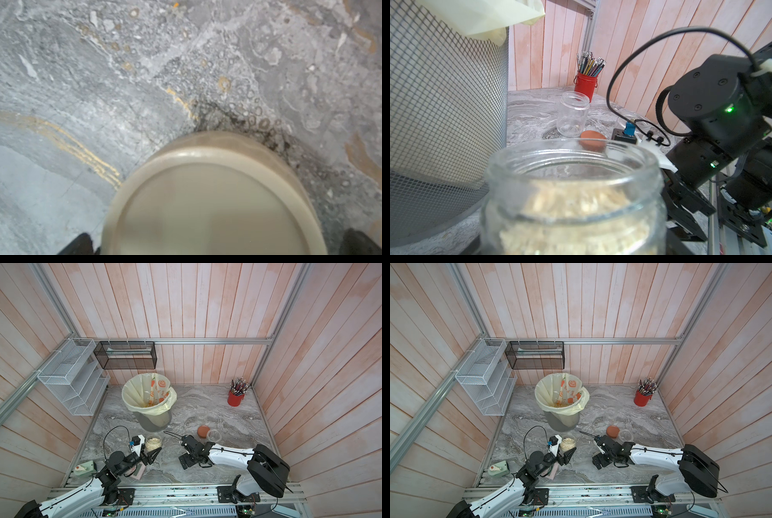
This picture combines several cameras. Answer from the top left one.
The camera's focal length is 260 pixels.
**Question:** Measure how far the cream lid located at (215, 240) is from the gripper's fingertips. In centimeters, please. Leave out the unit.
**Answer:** 1.6

